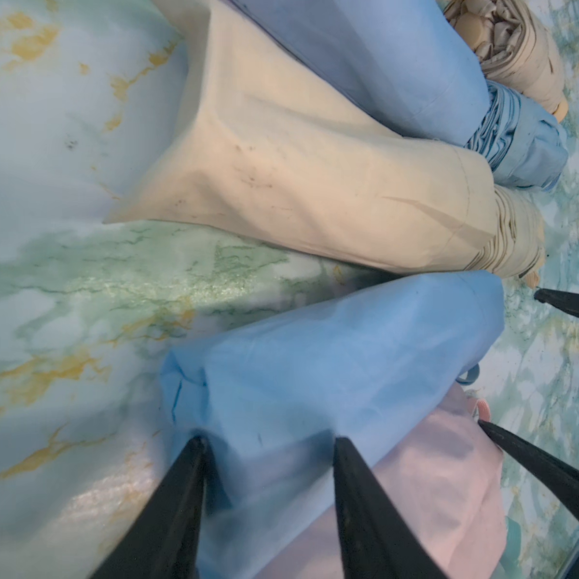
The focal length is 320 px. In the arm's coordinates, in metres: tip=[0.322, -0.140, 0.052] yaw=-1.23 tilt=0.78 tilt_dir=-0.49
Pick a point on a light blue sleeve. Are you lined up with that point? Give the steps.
Light blue sleeve: pixel (349, 366)
Where the gripper would land, going straight down: (261, 456)
Offset right in the picture: about 0.031 m
Offset up in the picture: about 0.022 m
Picture right, in the arm's axes = (cos(yaw), sin(yaw)) = (cos(-1.23), sin(-1.23)) = (0.334, -0.942)
Picture up, in the arm's axes = (-sin(yaw), cos(yaw)) = (0.942, 0.334)
Move = offset right * picture right + offset up * picture up = 0.031 * (0.334, -0.942) + 0.022 * (0.942, 0.334) = (0.031, -0.022) m
New position = tip + move = (0.322, -0.140) + (0.031, -0.022) = (0.353, -0.162) m
Length of the move = sqrt(0.031^2 + (-0.022)^2) = 0.038 m
Lined up (within 0.02 m)? 0.038 >= 0.02, so no
